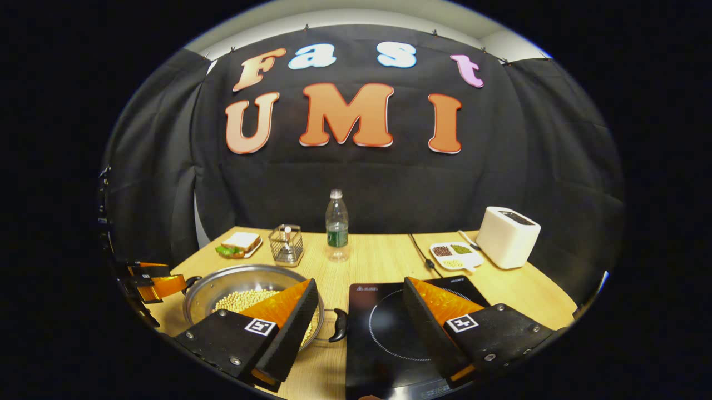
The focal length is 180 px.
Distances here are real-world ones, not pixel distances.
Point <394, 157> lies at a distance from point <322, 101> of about 0.387 m.
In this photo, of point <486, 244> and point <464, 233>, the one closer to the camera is point <486, 244>.
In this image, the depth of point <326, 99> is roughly 0.583 m.
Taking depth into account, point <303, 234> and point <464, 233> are 0.654 m apart.
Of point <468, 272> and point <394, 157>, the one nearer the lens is point <468, 272>.
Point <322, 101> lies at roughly 0.584 m from the camera.
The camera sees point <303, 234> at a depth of 0.672 m.
